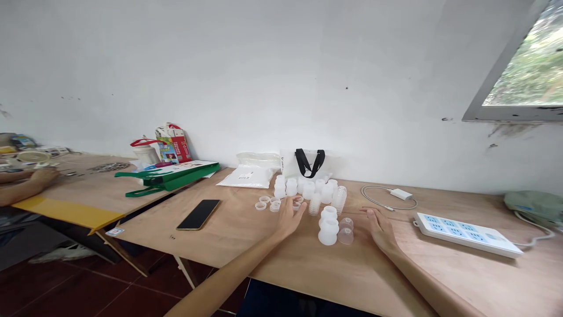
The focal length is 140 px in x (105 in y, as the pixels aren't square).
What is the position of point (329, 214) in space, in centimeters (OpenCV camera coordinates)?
(12.8, 20.7, 40.6)

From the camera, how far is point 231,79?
740 mm

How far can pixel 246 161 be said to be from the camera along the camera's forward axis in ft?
3.003

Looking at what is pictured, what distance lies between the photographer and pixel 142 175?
25.74 inches

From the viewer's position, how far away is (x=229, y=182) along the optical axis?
0.731m

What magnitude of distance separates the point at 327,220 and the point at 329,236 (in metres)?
0.064

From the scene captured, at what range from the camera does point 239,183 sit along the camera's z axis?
712 mm

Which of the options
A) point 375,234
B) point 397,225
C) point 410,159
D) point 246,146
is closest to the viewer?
point 375,234

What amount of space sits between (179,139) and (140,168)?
0.296 metres

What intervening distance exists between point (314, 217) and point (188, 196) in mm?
578

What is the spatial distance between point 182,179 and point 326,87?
0.911 metres

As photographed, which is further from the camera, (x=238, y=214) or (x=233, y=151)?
(x=233, y=151)

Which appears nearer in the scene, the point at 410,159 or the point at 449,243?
the point at 449,243

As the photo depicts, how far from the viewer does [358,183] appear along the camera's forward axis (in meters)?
0.759

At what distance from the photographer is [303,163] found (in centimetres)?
59.5

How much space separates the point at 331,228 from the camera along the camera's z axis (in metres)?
0.379

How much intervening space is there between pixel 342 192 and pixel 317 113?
47.2cm

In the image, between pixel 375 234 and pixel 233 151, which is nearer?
pixel 375 234

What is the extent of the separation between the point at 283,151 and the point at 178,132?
0.714 meters

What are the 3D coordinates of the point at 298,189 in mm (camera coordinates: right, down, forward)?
(61, 180, 648)

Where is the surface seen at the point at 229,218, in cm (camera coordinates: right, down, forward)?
(-20.1, 27.8, 50.7)

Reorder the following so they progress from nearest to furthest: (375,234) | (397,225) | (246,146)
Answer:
(375,234) → (397,225) → (246,146)

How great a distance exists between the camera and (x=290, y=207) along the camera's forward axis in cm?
42.3
